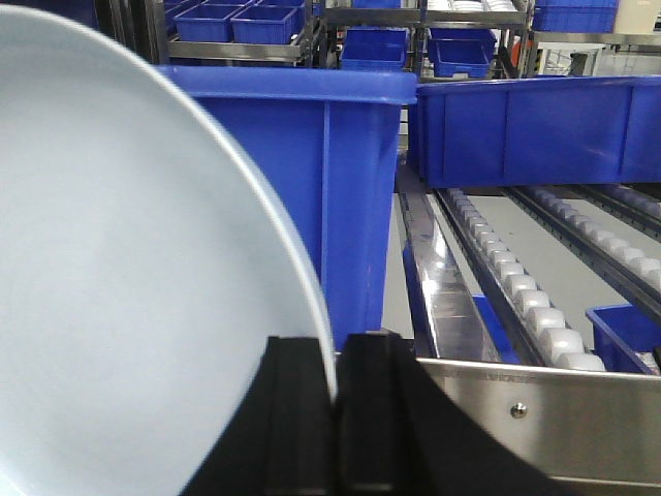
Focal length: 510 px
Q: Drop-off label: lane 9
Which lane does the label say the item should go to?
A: Lane 9
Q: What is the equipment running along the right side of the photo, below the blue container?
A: It looks like a conveyor with rows of small white rollers.
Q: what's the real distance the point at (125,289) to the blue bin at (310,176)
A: 5.3 inches
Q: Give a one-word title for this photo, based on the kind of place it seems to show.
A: Warehouse
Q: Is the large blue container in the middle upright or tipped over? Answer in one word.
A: Upright
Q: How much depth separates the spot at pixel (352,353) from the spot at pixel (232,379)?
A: 1.1 inches
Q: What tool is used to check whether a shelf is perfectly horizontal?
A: A spirit level
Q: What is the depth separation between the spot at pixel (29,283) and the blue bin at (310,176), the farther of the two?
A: 4.5 inches
